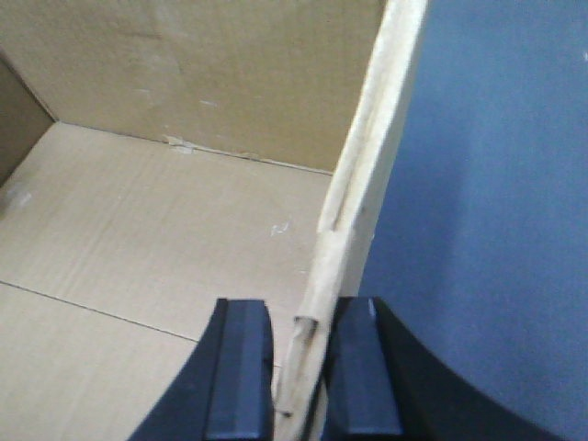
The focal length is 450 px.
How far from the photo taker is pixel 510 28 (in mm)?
641

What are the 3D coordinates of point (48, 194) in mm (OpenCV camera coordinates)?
(-201, -9, 376)

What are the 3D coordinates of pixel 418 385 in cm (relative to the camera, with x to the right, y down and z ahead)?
(2.0, 2.9, 7.4)

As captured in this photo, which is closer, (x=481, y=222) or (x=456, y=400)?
(x=456, y=400)

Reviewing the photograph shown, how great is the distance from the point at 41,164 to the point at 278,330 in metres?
0.262

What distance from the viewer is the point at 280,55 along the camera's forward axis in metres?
0.267

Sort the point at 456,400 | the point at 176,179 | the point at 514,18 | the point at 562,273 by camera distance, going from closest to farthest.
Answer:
the point at 456,400 < the point at 176,179 < the point at 562,273 < the point at 514,18

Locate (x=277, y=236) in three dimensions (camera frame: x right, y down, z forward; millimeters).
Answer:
(-11, 23, 329)

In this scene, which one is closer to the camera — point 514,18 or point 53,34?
point 53,34

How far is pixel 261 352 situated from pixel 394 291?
1.174 ft

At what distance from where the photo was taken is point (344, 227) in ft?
0.327

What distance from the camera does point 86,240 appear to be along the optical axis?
1.131 feet

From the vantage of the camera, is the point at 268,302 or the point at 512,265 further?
the point at 512,265

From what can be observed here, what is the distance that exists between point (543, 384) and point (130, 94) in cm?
42.4

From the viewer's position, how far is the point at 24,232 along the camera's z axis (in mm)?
356

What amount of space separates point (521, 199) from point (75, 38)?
45.1 centimetres

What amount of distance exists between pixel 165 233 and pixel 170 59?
126mm

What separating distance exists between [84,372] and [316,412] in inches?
9.58

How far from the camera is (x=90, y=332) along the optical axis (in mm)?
301

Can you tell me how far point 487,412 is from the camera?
0.067 meters

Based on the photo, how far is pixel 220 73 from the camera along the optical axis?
0.296m

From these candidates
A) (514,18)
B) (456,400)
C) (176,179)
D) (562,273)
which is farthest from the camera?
(514,18)

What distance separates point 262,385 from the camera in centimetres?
8.2
